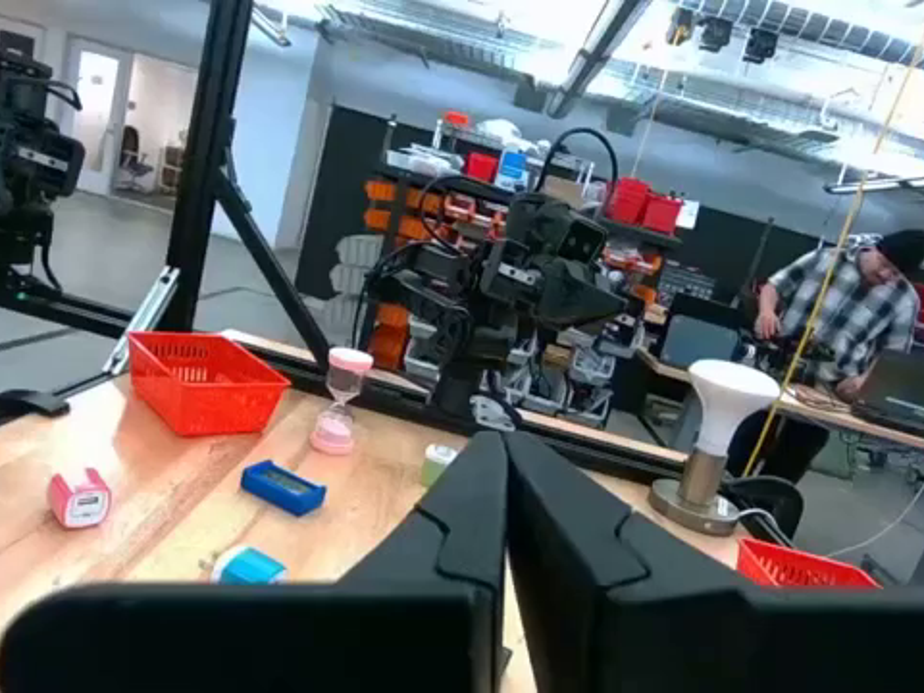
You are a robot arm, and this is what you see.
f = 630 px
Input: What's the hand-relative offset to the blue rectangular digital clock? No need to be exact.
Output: left 6 inches, then down 9 inches, then forward 13 inches
